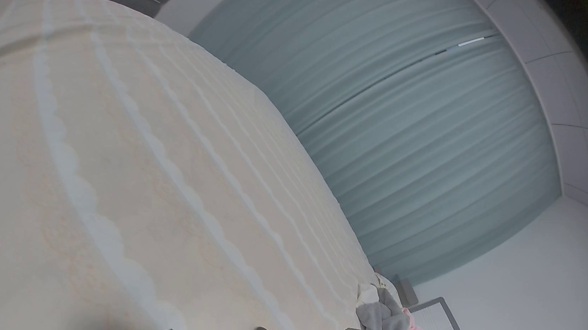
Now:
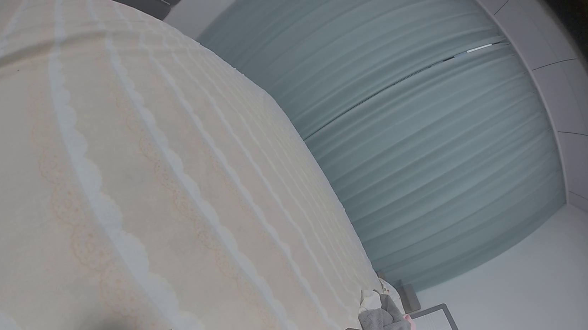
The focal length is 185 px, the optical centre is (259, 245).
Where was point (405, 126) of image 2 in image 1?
[399, 120]
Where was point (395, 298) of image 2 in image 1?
[393, 292]
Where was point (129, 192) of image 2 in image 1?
[106, 175]
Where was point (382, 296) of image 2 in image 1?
[380, 290]
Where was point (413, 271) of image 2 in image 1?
[409, 264]
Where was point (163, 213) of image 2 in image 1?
[142, 197]
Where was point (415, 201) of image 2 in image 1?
[410, 195]
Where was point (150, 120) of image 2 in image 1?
[133, 107]
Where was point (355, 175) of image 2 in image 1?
[349, 170]
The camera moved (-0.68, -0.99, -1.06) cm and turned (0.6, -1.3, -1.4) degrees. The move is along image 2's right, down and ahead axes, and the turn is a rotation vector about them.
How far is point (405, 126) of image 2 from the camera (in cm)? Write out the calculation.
Match in image 1: (399, 120)
Lens distortion: too large to triangulate
Depth by eye ≈ 97.1 cm
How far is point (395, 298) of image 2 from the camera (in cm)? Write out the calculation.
Match in image 1: (393, 292)
Lens distortion: too large to triangulate
Depth by eye ≈ 104.2 cm
